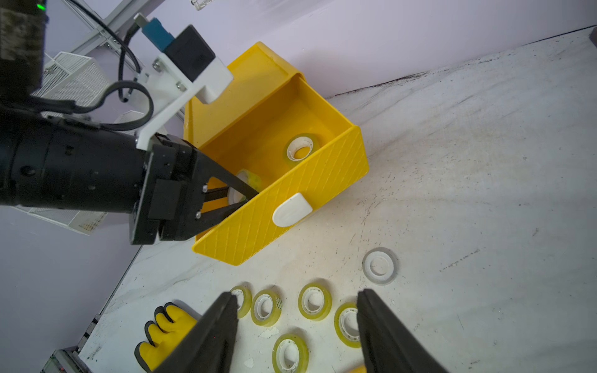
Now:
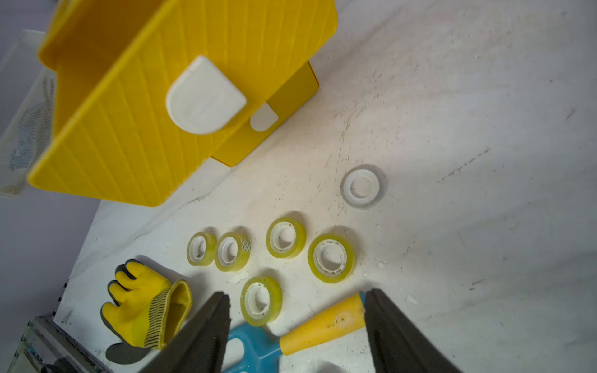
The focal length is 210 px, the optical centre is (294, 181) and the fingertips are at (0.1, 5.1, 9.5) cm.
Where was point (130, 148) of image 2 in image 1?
[243, 231]
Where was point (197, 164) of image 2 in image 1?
[270, 241]
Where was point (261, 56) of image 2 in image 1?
[324, 187]
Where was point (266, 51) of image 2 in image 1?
[328, 185]
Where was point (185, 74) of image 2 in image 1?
[288, 200]
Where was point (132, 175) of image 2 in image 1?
[236, 246]
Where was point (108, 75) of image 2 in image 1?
[251, 199]
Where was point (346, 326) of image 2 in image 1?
out of view
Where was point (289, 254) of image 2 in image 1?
[317, 316]
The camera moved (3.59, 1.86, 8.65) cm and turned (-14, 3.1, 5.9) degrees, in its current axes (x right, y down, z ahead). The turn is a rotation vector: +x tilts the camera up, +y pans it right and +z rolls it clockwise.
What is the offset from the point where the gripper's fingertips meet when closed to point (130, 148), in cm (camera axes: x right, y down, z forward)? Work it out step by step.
Same point in image 1: (243, 231)
Lens distortion: small
Without the rotation = (243, 231) rotated by (14, -3.1, -5.9) degrees = (235, 185)
Parallax in x = 235 − 130 = 105 px
Pixels from centre = 235 − 294 = -59 px
Depth = (focal length × move right − pixels from centre × move ahead) ÷ parallax = (210 × 3.59 − (-59) × 8.65) ÷ 105 = (753.9 − (-510.35)) ÷ 105 = 1264.25 ÷ 105 = 12.0 cm
Right of the camera = (x − centre x) × depth ÷ focal length = (130 − 294) × 12.0 ÷ 210 = -9.4 cm
Down from the camera = (y − centre y) × depth ÷ focal length = (148 − 181) × 12.0 ÷ 210 = -1.9 cm
From the fingertips = (right, down, depth) − fingertips = (-9.4, -1.9, 12.0) − (0.1, 5.1, 9.5) = (-9.5, -7.0, 2.5) cm
If I closed now, would that point be between the fingertips? no
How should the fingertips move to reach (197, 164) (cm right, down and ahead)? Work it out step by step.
Same point in image 1: (270, 241)
Lens distortion: small
Without the rotation = (270, 241) rotated by (14, -3.1, -5.9) degrees = (263, 191)
Parallax in x = 263 − 197 = 66 px
Pixels from centre = 263 − 294 = -31 px
Depth = (focal length × move right − pixels from centre × move ahead) ÷ parallax = (210 × 3.59 − (-31) × 8.65) ÷ 66 = (753.9 − (-268.15)) ÷ 66 = 1022.05 ÷ 66 = 15.5 cm
Right of the camera = (x − centre x) × depth ÷ focal length = (197 − 294) × 15.5 ÷ 210 = -7.2 cm
Down from the camera = (y − centre y) × depth ÷ focal length = (164 − 181) × 15.5 ÷ 210 = -1.3 cm
From the fingertips = (right, down, depth) − fingertips = (-7.2, -1.3, 15.5) − (0.1, 5.1, 9.5) = (-7.3, -6.4, 6.0) cm
If I closed now, would that point be between the fingertips? no
